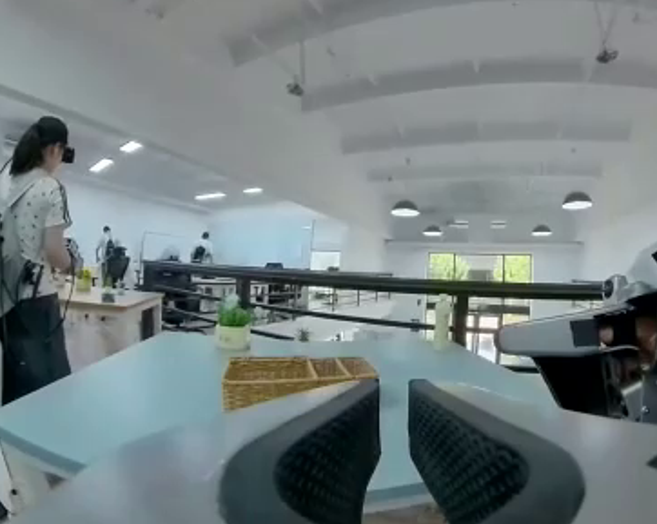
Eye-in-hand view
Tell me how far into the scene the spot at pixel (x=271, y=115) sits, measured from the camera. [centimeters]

369.0

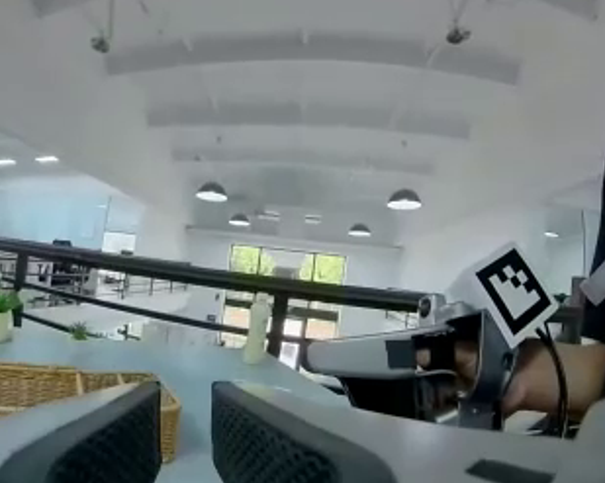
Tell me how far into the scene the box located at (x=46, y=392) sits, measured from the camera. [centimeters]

29.1

